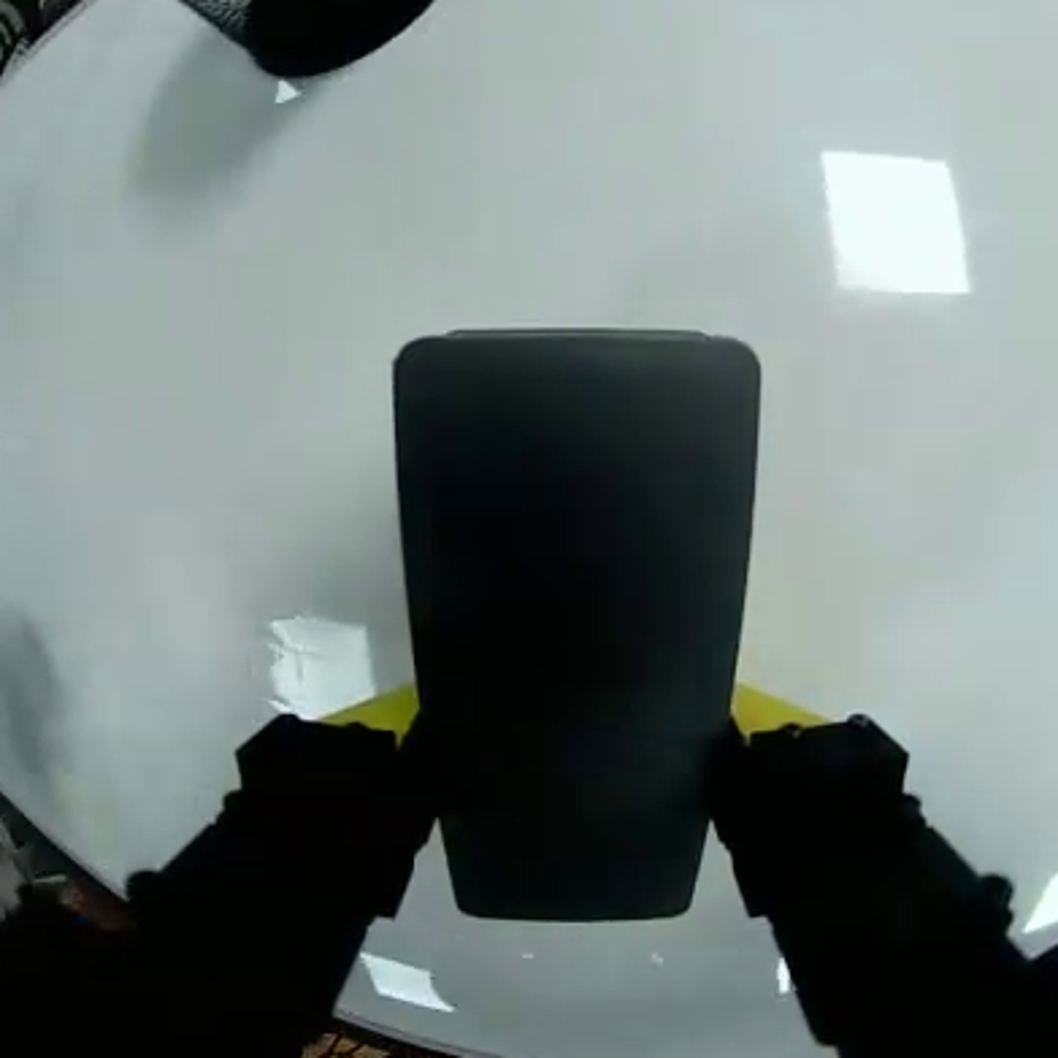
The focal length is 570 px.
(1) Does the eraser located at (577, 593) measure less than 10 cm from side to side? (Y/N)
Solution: Y.
